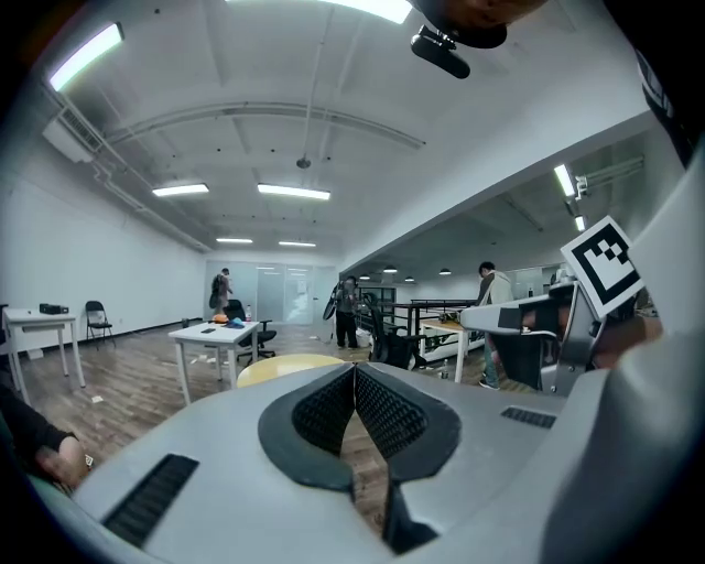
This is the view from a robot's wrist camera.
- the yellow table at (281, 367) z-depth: 0.84 m.
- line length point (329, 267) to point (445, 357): 5.12 m.
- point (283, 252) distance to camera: 6.04 m.
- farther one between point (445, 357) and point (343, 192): Point (343, 192).
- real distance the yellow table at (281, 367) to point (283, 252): 5.90 m.
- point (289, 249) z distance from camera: 6.11 m.
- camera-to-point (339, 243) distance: 6.71 m.
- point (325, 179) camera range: 3.39 m.
